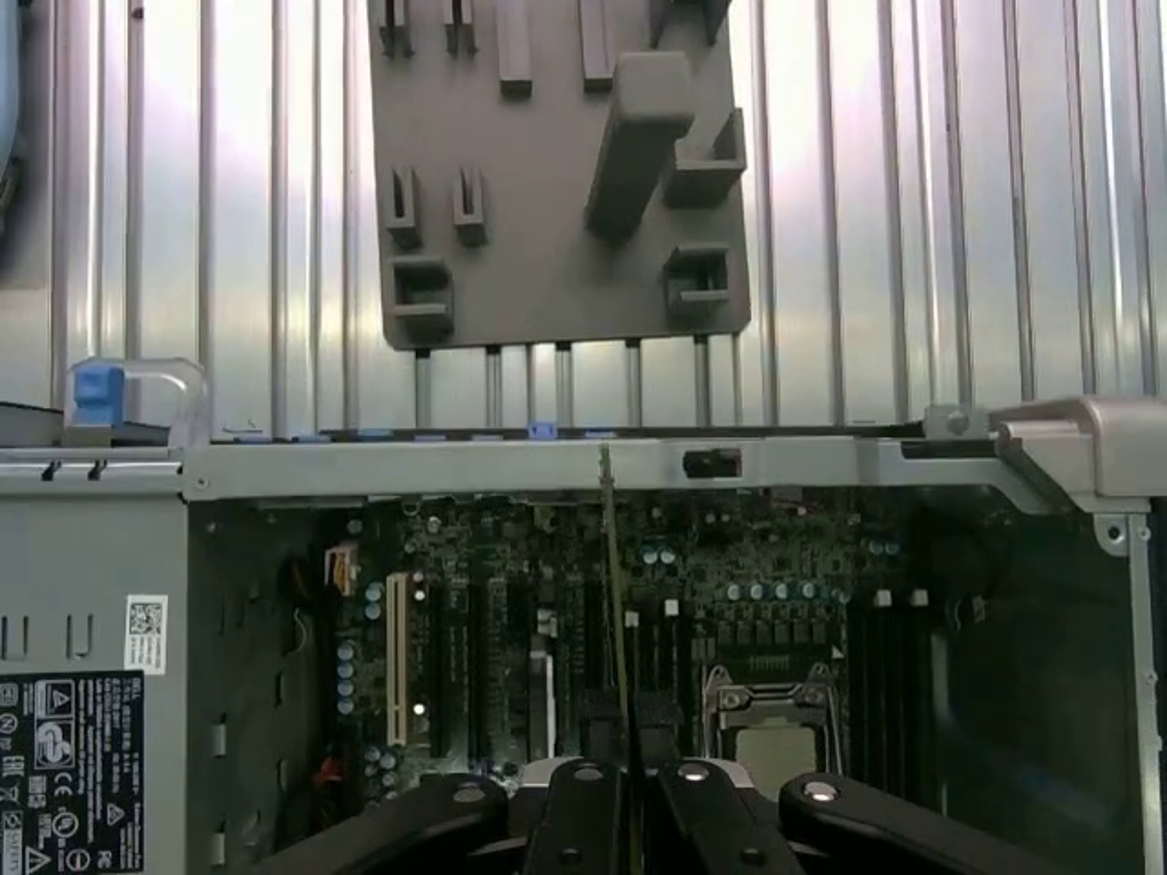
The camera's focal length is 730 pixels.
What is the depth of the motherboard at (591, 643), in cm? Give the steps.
Actual span ≈ 28.5 cm
Edge pixels: (335, 654), (869, 632)
Apparent span = √((869 - 335)² + (654 - 632)²) = 534 px
Distance = focal length × actual span / apparent span = 730 × 28.5 / 534 = 39.0 cm
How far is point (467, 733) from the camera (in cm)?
37.8
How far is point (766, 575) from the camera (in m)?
0.394
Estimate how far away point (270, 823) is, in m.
0.304
